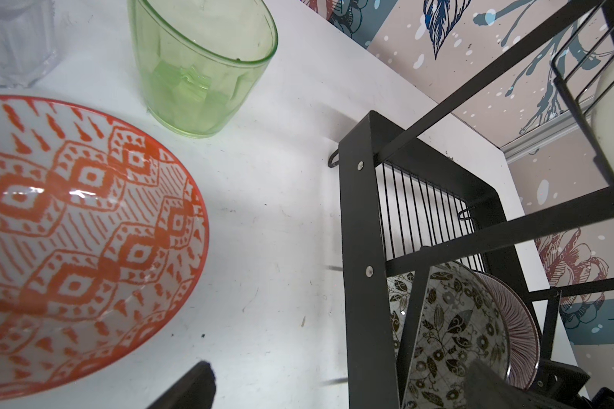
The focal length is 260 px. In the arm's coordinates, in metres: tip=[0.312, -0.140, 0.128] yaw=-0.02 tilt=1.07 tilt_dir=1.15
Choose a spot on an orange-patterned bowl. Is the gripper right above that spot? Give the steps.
Orange-patterned bowl: pixel (90, 230)
Spot straight below the gripper: (234, 371)
Error right in the picture ≈ -0.097 m
Error up in the picture ≈ 0.068 m
Picture right, in the arm's axes = (cos(yaw), sin(yaw)) = (cos(-0.02), sin(-0.02)) = (1.000, -0.020)
Picture up, in the arm's axes = (-sin(yaw), cos(yaw)) = (0.020, 1.000)
Move = error right · picture right + error up · picture up = -0.097 · (1.000, -0.020) + 0.068 · (0.020, 1.000) = (-0.096, 0.070) m
New position = tip + move = (0.312, -0.140) + (-0.096, 0.070) = (0.216, -0.070) m
Length of the move = √((-0.096)² + 0.070²) = 0.119 m
Lined up (within 0.02 m)? 0.119 ≥ 0.02, so no
